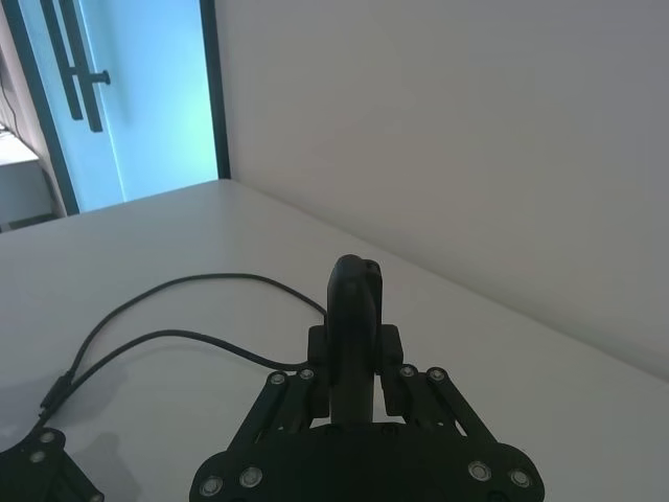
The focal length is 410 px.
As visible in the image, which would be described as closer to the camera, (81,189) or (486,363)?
(486,363)

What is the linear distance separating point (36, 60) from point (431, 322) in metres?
1.500

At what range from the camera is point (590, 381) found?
33.9 cm

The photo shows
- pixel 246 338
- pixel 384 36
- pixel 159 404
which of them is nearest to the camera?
pixel 159 404

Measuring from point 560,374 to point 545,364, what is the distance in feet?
0.049

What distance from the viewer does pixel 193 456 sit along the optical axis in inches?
10.84

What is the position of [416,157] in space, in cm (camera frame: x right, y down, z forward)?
(9.3, -10.9, 47.7)

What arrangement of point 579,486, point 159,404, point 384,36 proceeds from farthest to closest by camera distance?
point 384,36 > point 159,404 > point 579,486

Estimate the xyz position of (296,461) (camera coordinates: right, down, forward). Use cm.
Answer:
(-1.0, 5.3, 10.2)

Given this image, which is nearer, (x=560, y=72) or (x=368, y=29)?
(x=560, y=72)

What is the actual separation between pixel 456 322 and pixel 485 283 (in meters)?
0.087

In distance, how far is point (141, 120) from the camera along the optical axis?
98.5cm

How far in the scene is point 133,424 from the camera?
296 mm

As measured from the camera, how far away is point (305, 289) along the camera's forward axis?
1.473 feet

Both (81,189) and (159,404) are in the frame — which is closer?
(159,404)

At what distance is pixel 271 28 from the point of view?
571 mm

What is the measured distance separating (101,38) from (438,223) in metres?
0.981

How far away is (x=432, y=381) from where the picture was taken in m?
0.145

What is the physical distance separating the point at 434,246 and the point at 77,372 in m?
0.387

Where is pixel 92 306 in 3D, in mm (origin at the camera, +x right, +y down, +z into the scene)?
(-245, 56, 410)

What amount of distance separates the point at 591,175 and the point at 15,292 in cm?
57.3

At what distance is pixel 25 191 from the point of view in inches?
63.40

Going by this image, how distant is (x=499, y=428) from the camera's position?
299 mm
